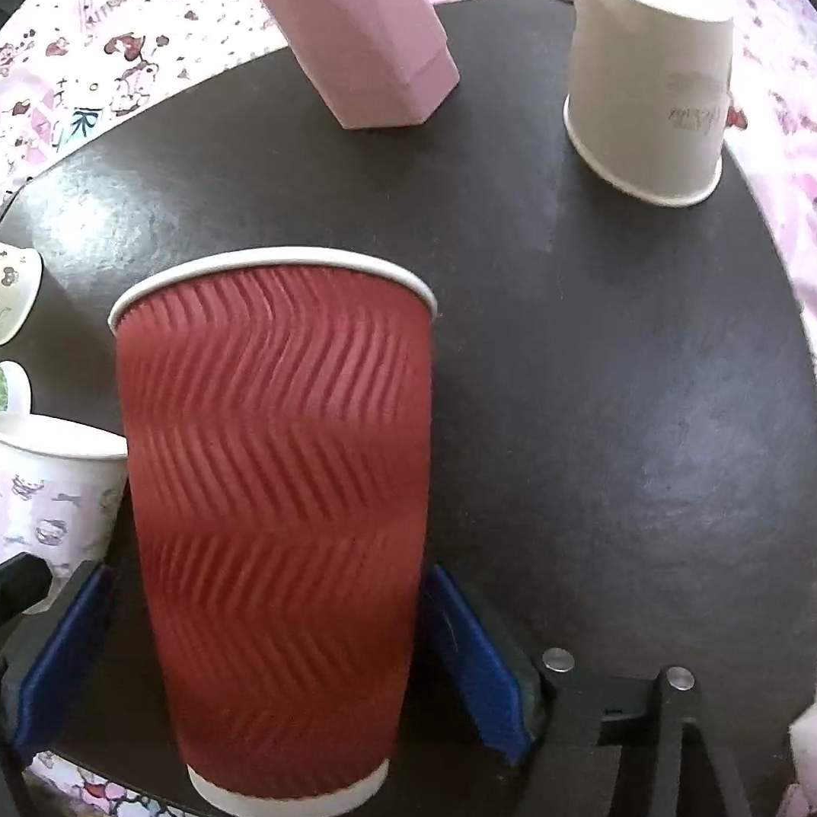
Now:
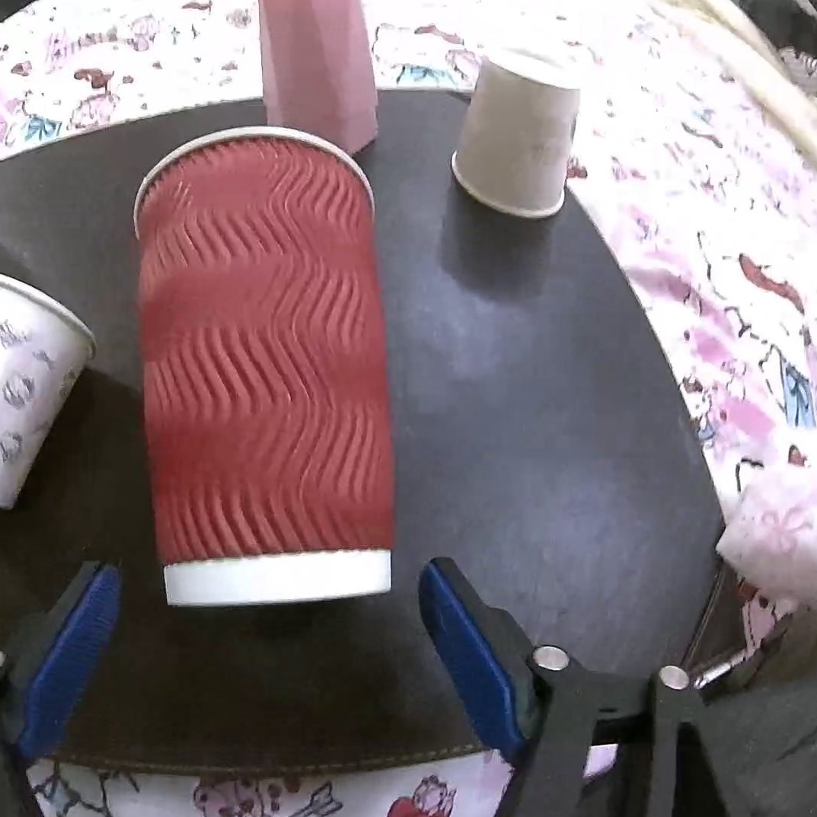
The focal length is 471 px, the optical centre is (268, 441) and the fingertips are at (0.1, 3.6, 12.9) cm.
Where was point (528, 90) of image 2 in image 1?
[653, 28]
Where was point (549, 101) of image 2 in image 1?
[688, 45]
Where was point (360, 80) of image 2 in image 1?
[408, 21]
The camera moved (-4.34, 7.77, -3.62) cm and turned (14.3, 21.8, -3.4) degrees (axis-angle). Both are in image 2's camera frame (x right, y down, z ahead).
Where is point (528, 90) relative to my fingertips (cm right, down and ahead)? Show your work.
Match in image 1: (653, 28)
Lens distortion: too large to triangulate
Estimated depth ≈ 14.4 cm
Right of the camera ≈ 11.8 cm
Down from the camera ≈ -16.0 cm
From the fingertips = (right, down, depth) - fingertips = (11.8, -16.0, 14.4) - (0.1, 3.6, 12.9) = (11.7, -19.6, 1.5) cm
Between the fingers? no
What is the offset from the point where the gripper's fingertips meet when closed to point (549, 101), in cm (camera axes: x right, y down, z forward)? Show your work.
Match in image 1: (688, 45)
Lens distortion: too large to triangulate
Estimated depth ≈ 14.4 cm
Right of the camera ≈ 13.0 cm
Down from the camera ≈ -15.7 cm
From the fingertips = (right, down, depth) - fingertips = (13.0, -15.7, 14.4) - (0.1, 3.6, 12.9) = (12.9, -19.3, 1.5) cm
Between the fingers? no
